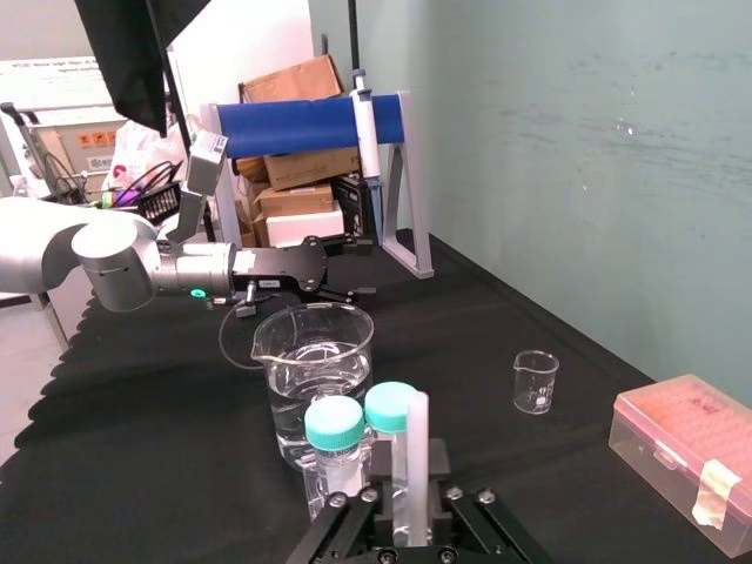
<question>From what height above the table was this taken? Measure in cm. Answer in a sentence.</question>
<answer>The camera is 30.4 centimetres above the table.</answer>
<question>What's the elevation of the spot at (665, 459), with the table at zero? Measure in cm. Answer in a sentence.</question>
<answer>The spot at (665, 459) is 3.6 centimetres above the table.</answer>
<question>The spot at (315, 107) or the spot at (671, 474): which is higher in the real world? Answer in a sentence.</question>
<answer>Of the spot at (315, 107) and the spot at (671, 474), the spot at (315, 107) is higher.</answer>
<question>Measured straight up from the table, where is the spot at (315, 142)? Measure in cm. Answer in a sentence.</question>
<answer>The spot at (315, 142) is 21.7 centimetres above the table.</answer>
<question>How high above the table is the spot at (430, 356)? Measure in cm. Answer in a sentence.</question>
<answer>Relative to the table, the height of the spot at (430, 356) is 0.0 centimetres.</answer>
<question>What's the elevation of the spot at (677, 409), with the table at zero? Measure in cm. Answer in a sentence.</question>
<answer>The spot at (677, 409) is 5.5 centimetres above the table.</answer>
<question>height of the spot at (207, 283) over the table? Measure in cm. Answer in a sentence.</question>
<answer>Relative to the table, the height of the spot at (207, 283) is 11.5 centimetres.</answer>
